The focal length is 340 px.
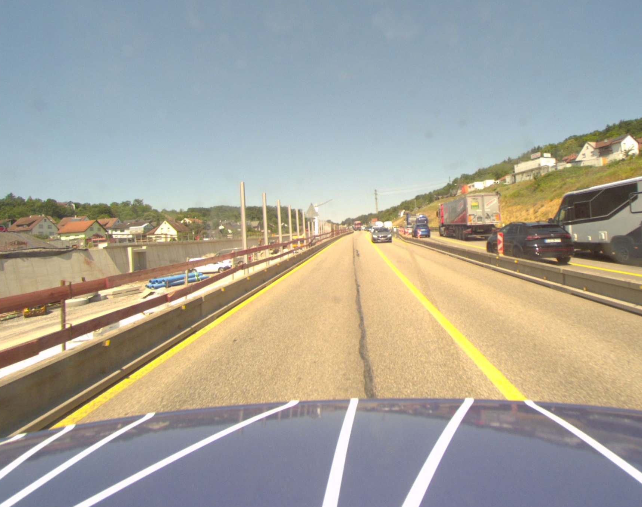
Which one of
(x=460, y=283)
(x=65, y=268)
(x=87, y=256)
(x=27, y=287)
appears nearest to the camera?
(x=460, y=283)

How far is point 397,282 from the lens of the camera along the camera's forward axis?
32.7 ft

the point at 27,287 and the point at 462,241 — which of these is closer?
the point at 462,241

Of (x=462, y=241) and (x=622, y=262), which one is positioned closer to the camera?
(x=622, y=262)

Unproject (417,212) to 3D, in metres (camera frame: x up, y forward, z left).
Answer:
(7.38, 59.16, -17.77)

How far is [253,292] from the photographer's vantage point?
348 inches

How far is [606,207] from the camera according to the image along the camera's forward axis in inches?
404

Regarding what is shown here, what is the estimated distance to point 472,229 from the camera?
25413 millimetres

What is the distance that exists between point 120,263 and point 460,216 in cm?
3823

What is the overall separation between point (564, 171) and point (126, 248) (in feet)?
190

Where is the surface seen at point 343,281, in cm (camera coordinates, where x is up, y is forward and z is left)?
(-84, 1061, -80)

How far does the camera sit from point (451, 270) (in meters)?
11.7

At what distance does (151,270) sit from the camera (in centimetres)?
4638

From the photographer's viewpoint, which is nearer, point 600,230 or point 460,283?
point 460,283

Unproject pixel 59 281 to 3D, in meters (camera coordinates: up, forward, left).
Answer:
(-2.43, 34.09, 23.59)

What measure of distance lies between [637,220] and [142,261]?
49495 millimetres

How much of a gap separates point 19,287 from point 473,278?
35.3 meters

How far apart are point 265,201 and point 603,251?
20.2 meters

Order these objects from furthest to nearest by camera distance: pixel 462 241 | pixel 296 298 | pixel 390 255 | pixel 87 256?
pixel 87 256
pixel 462 241
pixel 390 255
pixel 296 298

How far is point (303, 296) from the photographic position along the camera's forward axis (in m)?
8.54

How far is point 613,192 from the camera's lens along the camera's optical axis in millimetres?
9944

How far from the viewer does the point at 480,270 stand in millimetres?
11271

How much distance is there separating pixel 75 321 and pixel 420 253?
1772 centimetres
